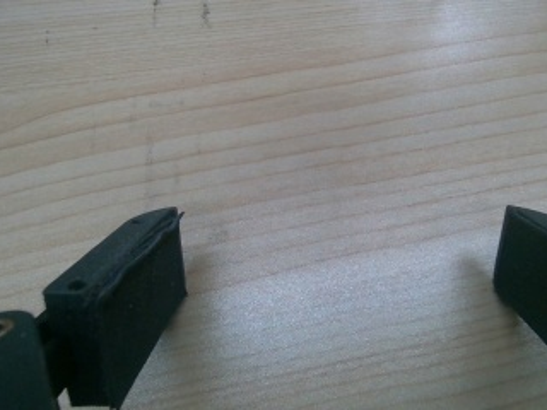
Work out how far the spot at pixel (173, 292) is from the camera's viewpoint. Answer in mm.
86mm.
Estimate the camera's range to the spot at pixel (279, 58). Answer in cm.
14.2cm.
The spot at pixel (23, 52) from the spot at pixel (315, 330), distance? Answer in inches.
6.0in.
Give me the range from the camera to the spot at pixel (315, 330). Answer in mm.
98mm.
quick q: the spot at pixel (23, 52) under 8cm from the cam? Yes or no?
No.
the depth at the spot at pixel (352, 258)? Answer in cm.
10.6cm.
